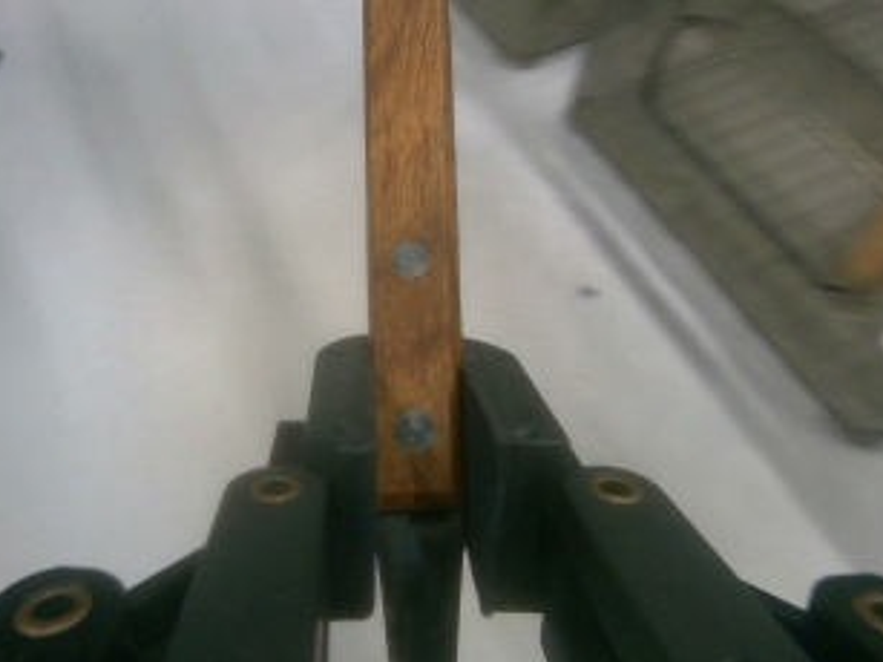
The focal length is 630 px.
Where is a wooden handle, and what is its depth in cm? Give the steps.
Location: (409, 93)
Edges: (370, 257), (456, 253)
Span in pixels = sqrt((456 - 370)^2 + (257 - 253)^2) = 86 px
True span ≈ 1.2 cm
Depth = focal length * true span / span in pixels = 630 * 1.2 / 86 = 8.8 cm
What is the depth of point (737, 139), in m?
0.167
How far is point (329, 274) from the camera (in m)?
0.203
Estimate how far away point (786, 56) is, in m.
0.144
